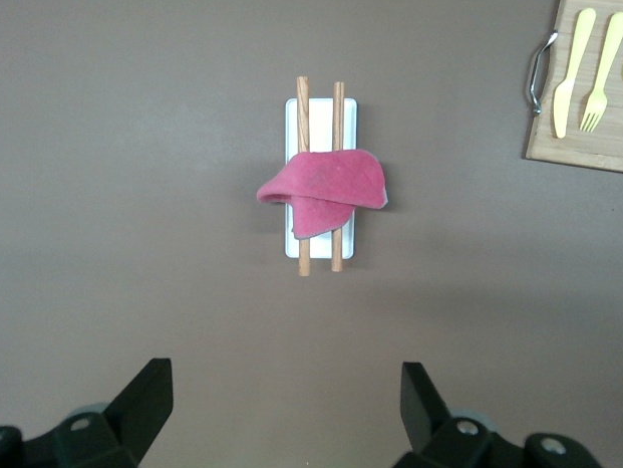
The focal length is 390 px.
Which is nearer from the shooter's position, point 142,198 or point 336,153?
point 336,153

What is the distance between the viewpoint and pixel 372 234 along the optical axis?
610 mm

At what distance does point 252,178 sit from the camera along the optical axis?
2.004 feet

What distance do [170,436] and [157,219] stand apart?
0.38 m

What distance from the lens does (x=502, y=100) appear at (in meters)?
0.57

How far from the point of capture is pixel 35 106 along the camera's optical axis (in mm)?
616

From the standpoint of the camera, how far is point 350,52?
22.76 inches

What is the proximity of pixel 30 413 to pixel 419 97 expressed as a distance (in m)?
0.85

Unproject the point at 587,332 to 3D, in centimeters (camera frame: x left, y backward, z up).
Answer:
(-43.6, -60.8, -15.6)

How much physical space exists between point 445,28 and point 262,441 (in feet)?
2.37

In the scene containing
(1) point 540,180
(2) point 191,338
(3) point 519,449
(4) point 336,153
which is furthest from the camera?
(2) point 191,338

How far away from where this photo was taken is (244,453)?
2.199 ft

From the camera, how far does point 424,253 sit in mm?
609

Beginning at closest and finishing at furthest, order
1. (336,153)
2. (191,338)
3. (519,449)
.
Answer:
1. (519,449)
2. (336,153)
3. (191,338)

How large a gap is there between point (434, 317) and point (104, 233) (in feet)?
1.82

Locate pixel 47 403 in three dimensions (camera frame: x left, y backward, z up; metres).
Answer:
(0.467, -0.680, -0.299)

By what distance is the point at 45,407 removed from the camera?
2.235 ft

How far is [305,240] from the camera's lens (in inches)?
19.26

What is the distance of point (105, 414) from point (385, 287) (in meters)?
0.53

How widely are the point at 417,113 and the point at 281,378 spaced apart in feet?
1.56

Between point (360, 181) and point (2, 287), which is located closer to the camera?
point (360, 181)

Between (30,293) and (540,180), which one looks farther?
(30,293)

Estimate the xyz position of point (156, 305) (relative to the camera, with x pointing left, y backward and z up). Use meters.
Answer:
(0.259, -0.646, -0.120)
